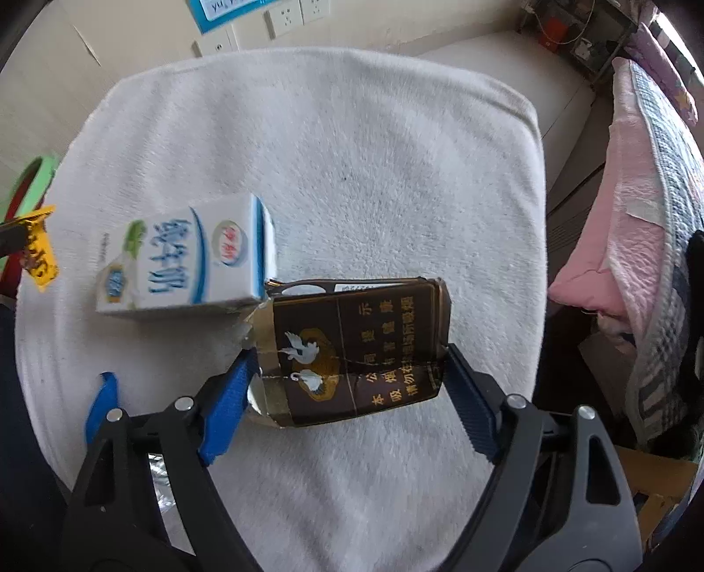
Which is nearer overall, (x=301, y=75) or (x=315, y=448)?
(x=315, y=448)

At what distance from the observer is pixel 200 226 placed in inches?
4.36

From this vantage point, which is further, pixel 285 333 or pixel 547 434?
pixel 285 333

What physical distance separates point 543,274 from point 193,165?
256 millimetres

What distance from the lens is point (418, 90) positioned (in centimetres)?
17.4

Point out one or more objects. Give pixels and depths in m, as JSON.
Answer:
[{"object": "milk carton", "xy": [184, 259], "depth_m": 0.108}, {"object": "brown cigarette pack", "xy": [356, 348], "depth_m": 0.094}]

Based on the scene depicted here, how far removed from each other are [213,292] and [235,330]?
4.0 centimetres

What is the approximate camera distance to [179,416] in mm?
61

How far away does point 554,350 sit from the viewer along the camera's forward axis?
24.8 cm

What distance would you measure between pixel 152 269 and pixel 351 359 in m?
0.103

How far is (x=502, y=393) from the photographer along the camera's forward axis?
2.86 inches

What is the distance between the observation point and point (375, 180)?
158 millimetres

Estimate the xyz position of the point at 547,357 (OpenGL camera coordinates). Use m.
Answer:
(0.242, -0.100, -0.257)

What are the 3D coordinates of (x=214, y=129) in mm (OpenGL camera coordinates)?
(-107, 116, -170)

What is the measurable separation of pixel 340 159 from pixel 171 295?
126 millimetres

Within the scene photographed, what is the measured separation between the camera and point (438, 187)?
0.514ft

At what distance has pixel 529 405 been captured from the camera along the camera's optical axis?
64 mm

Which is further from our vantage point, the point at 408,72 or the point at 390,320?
the point at 408,72
